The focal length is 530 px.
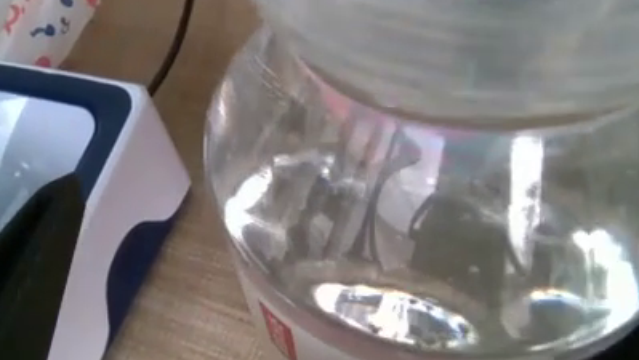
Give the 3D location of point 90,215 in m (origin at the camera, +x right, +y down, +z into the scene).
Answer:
(-0.083, 0.013, 0.182)

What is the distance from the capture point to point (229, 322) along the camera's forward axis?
213 mm

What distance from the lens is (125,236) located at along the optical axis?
0.203 m

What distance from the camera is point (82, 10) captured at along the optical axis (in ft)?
0.983

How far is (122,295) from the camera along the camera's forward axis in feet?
0.679

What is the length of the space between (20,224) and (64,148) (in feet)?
0.363

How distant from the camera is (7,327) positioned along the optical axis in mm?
78

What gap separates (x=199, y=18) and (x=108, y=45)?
0.183 ft

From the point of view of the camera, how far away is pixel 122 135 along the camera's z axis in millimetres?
198

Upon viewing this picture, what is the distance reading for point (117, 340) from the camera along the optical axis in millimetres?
209

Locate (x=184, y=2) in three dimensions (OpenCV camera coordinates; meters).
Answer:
(-0.081, -0.107, 0.315)

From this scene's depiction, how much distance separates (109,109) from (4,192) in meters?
0.053

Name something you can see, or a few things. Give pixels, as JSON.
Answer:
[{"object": "clear bottle", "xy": [463, 232]}]

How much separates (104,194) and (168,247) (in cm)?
5.2

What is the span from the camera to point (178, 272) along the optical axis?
22.5cm
